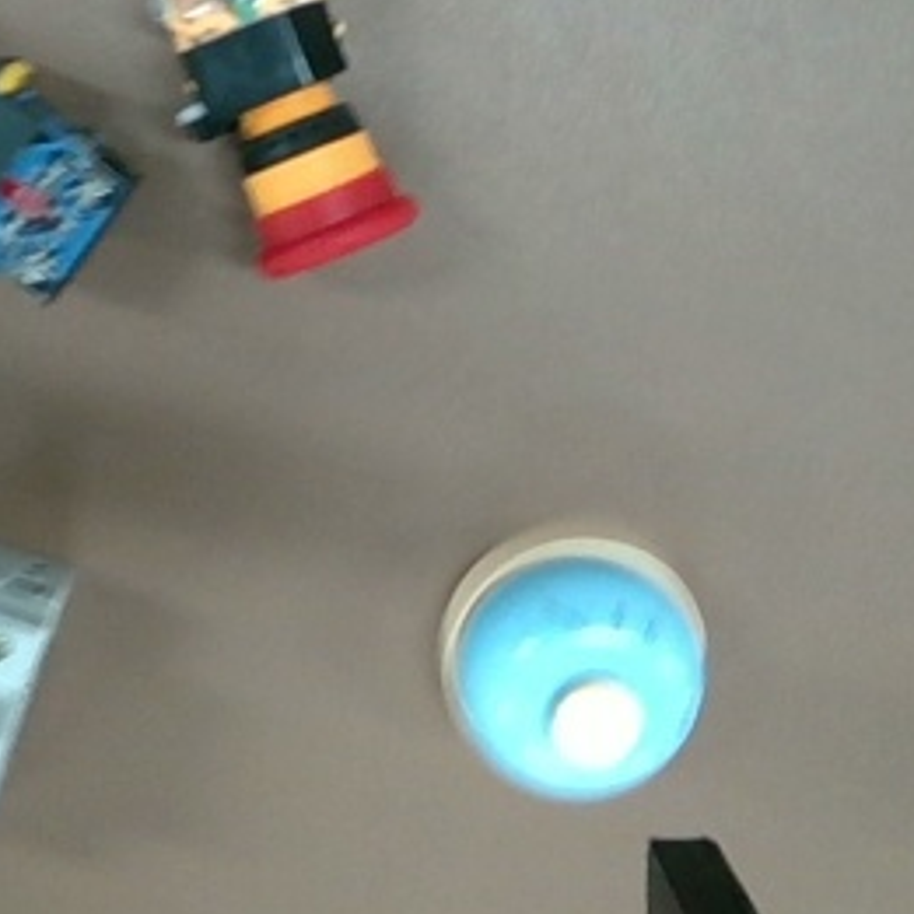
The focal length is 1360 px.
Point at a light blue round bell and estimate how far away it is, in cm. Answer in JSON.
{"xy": [576, 632], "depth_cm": 30.9}
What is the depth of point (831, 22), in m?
0.311
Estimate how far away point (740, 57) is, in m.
0.313
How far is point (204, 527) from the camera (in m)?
0.337
